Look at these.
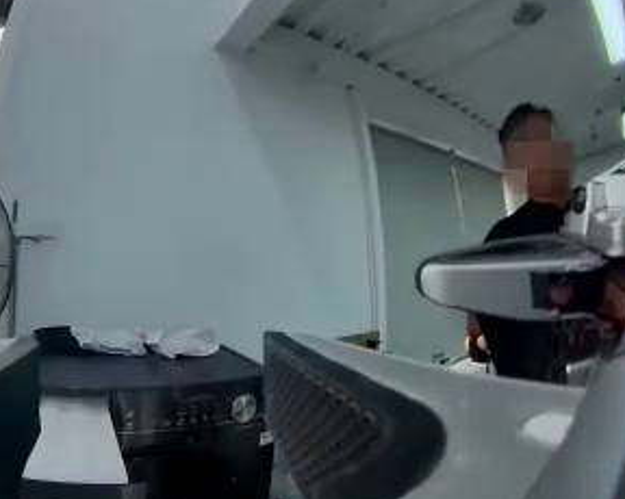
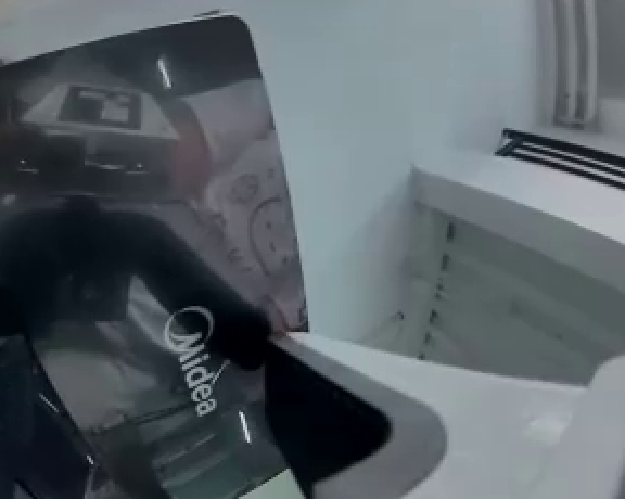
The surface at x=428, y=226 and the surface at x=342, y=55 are 1.22 meters apart.
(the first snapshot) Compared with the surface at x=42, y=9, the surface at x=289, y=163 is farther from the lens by 0.97 meters.
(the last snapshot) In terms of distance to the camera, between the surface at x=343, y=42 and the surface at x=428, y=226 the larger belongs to the surface at x=428, y=226.
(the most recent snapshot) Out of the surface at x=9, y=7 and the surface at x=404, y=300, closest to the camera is the surface at x=9, y=7.
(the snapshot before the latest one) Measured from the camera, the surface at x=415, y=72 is 2.72 meters away.
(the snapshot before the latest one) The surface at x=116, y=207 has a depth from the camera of 1.22 meters.
